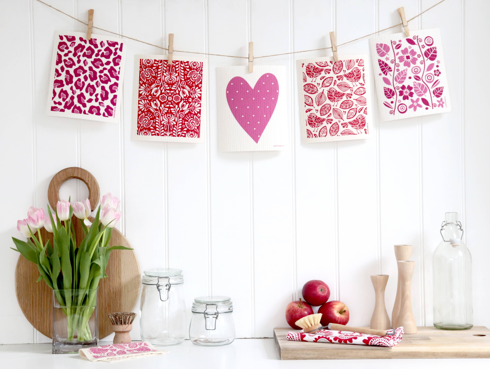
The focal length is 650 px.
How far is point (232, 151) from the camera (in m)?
1.71
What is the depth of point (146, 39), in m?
1.71
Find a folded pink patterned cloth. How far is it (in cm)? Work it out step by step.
Location: (348, 337)
Edges: (286, 335), (401, 338)
Size in pixels = √((401 - 286)² + (338 - 335)²) = 115 px
True size ≈ 26.8 cm
Depth = focal length × true size / size in pixels = 650 × 26.8 / 115 = 151.5 cm
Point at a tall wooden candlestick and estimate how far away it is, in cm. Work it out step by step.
Location: (399, 256)
Edges: (394, 327), (403, 244)
Size in pixels = √((403 - 394)² + (327 - 244)²) = 83 px
True size ≈ 20.9 cm
Depth = focal length × true size / size in pixels = 650 × 20.9 / 83 = 163.7 cm
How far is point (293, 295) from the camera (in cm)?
169.9
